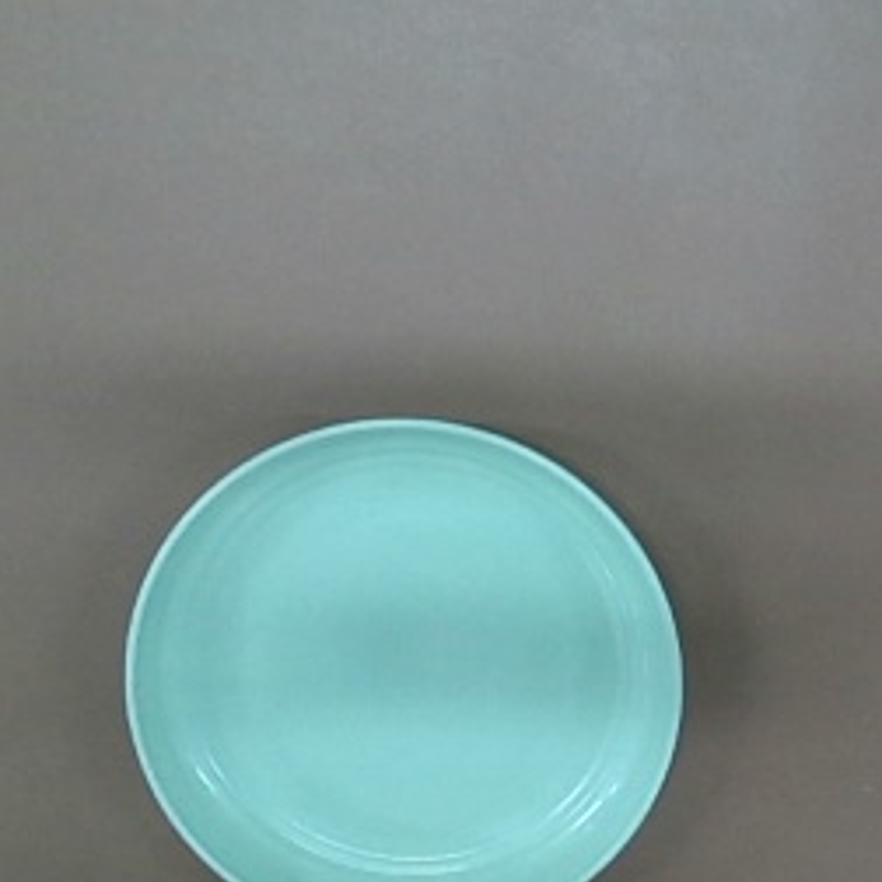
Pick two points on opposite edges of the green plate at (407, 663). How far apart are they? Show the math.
Physical size ≈ 19.8 cm
Edges: (127, 680), (680, 680)
Apparent size = 680 - 127 = 553 px
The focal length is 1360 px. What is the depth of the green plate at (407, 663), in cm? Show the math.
Depth = focal length * physical size / apparent size = 1360 * 19.8 / 553 = 48.7 cm
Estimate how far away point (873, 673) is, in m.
0.513
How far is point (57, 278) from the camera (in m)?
0.480
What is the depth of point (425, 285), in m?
0.482
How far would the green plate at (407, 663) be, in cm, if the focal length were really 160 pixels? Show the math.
Depth = focal length * physical size / apparent size = 160 * 19.8 / 553 = 5.7 cm
